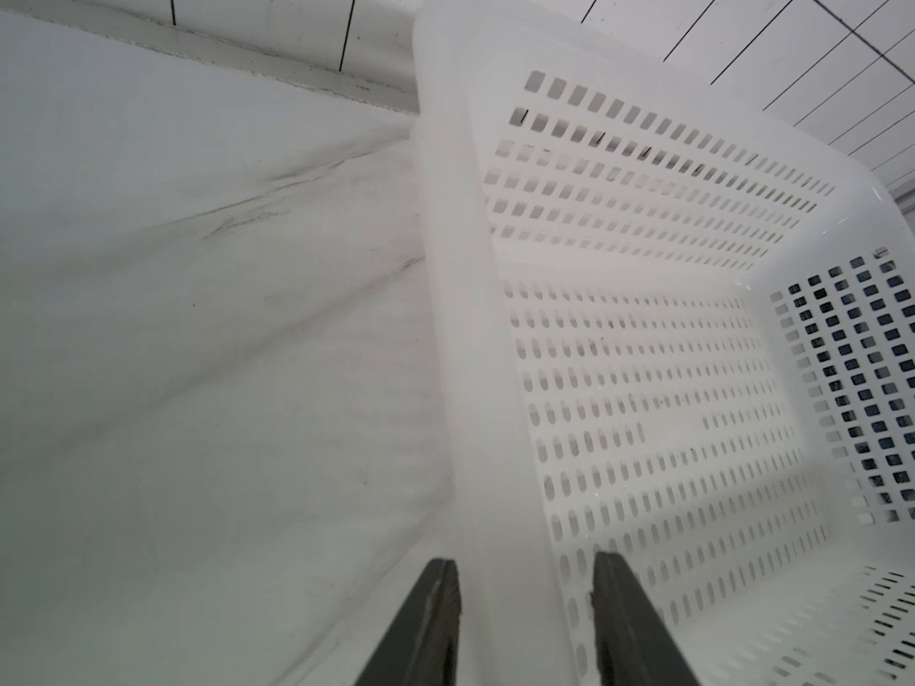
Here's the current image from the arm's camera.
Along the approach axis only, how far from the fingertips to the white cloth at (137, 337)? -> 7.0 cm
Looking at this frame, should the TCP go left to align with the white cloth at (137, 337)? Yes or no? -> Yes
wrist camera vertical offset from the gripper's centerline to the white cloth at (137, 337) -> Up by 1.5 cm
